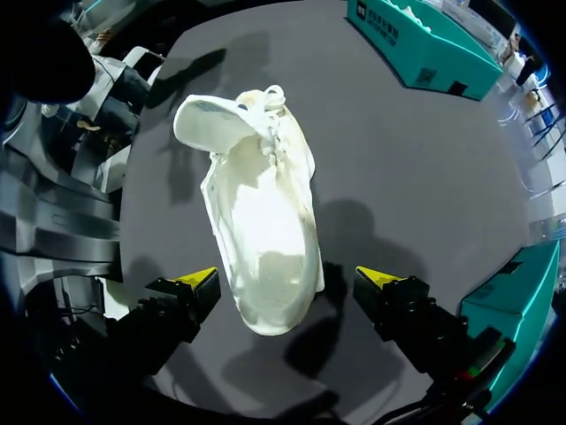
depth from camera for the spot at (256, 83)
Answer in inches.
11.7 inches.
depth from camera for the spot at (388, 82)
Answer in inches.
10.4 inches.
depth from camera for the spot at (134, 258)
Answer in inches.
10.1 inches.
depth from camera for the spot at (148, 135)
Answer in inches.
12.4 inches.
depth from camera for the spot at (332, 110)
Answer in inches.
10.4 inches.
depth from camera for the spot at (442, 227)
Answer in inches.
7.9 inches.
